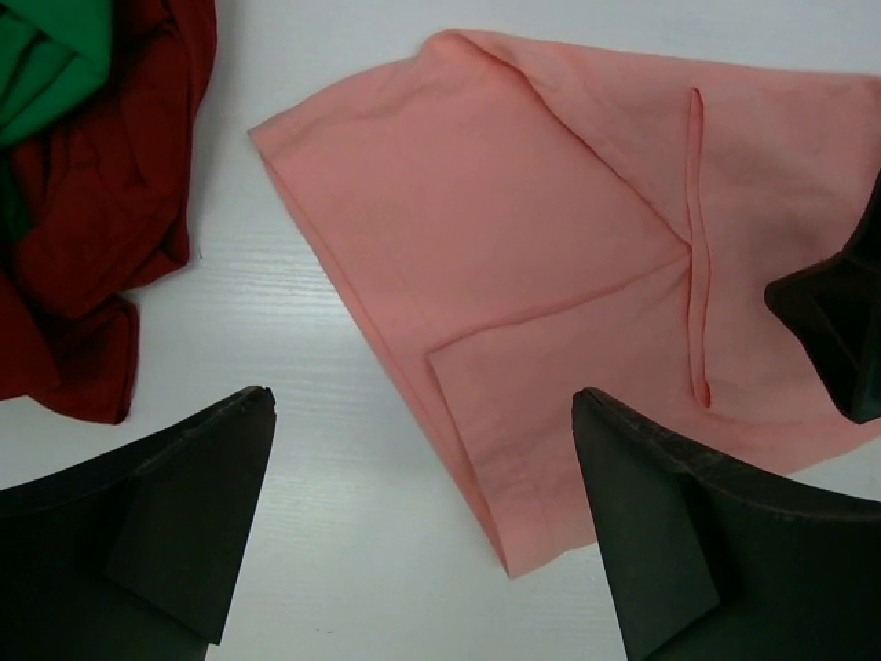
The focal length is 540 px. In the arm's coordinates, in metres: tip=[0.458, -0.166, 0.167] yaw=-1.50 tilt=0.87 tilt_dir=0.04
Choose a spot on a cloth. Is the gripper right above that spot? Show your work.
Cloth: pixel (102, 178)
Going straight down, the gripper lands at: (426, 362)
Gap right in the image ≈ -0.150 m
Gap up in the image ≈ 0.090 m
Image right, in the arm's axes = (cos(yaw), sin(yaw)) = (cos(-1.50), sin(-1.50)) = (0.071, -0.997)
Image up, in the arm's axes = (-sin(yaw), cos(yaw)) = (0.997, 0.071)
Move = gap right × image right + gap up × image up = -0.150 × (0.071, -0.997) + 0.090 × (0.997, 0.071) = (0.079, 0.156) m
Target = tip + move = (0.458, -0.166) + (0.079, 0.156) = (0.537, -0.010) m
Distance to move = √(0.079² + 0.156²) = 0.175 m
Lined up (within 0.02 m)? 0.175 ≥ 0.02, so no
